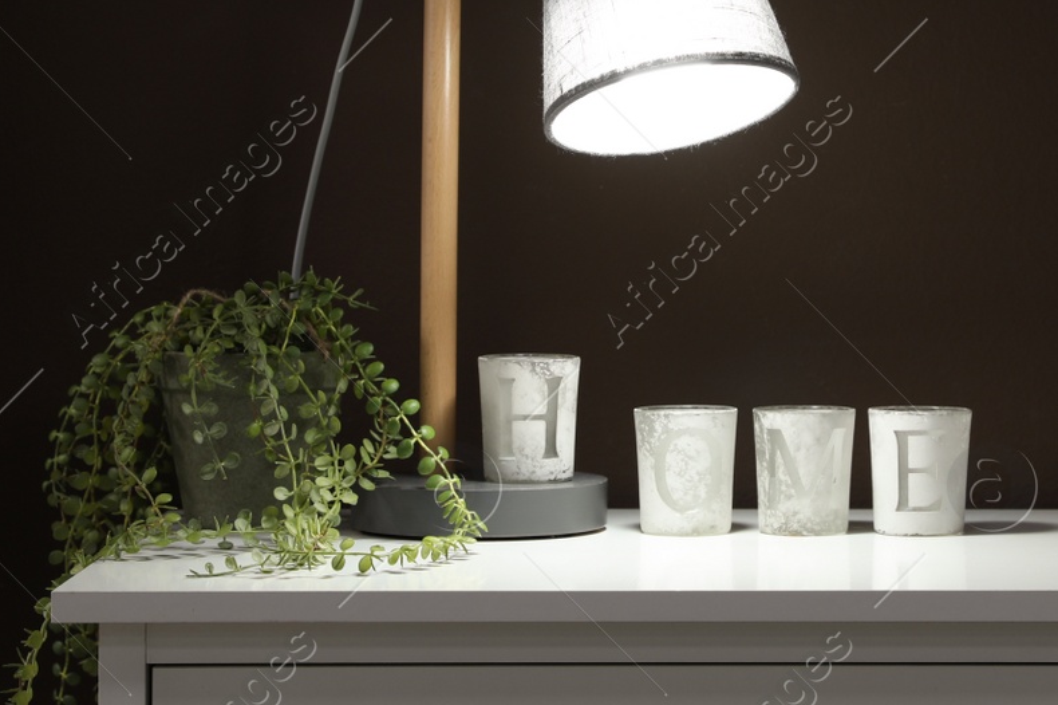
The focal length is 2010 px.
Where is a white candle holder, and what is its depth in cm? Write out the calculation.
Location: (528, 416)
Edges: (526, 354), (531, 480)
Span in pixels = √((531 - 526)² + (480 - 354)²) = 126 px
Real span ≈ 6.9 cm
Depth = focal length · real span / span in pixels = 2010 · 6.9 / 126 = 110.1 cm
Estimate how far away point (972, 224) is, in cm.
123.8
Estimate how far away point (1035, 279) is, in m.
1.237
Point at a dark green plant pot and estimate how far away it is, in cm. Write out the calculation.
Location: (237, 437)
Edges: (206, 526), (239, 354)
Span in pixels = √((239 - 206)² + (526 - 354)²) = 175 px
Real span ≈ 9.2 cm
Depth = focal length · real span / span in pixels = 2010 · 9.2 / 175 = 105.7 cm
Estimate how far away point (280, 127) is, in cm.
122.6
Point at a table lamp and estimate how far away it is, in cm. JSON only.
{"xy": [603, 36], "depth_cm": 100.0}
